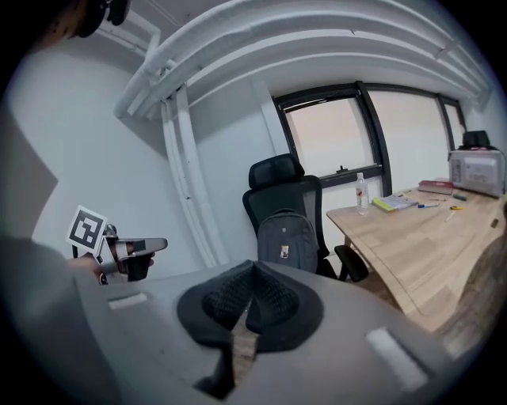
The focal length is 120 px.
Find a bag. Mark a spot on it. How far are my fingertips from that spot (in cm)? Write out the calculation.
Where the fingertips would meet: pixel (246, 257), depth ≈ 10.7 cm
Bag: pixel (287, 238), depth ≈ 66.6 cm
Ahead = object depth - fingertip depth = 66.6 - 10.7 = 55.9 cm
Right of the fingertips ≈ 20.5 cm
Down from the fingertips ≈ 16.4 cm
Straight-line distance = √(ahead² + right² + down²) = √(55.9² + 20.5² + 16.4²) = 61.8 cm
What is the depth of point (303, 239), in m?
0.638
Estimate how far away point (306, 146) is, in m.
1.017
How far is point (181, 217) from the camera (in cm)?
113.1
